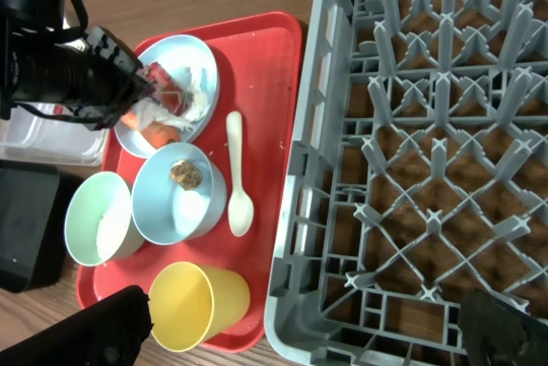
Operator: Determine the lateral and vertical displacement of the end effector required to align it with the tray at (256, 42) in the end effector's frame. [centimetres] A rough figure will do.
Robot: The gripper should go 7 centimetres left and 6 centimetres up.
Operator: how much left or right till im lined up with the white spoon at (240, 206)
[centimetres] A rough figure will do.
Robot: 7 centimetres left or so.
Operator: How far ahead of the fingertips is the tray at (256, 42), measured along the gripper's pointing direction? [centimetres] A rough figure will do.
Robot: 40 centimetres or so.
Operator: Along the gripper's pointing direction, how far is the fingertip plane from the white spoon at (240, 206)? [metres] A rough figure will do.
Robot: I'd say 0.26 metres.
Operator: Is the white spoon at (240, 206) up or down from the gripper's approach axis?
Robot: Move the gripper down.
